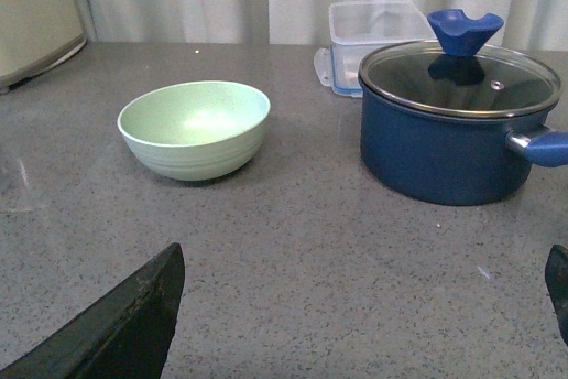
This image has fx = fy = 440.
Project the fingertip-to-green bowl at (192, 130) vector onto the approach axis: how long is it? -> 33cm more.
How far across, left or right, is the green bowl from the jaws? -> 14cm to the left to line up with the green bowl.
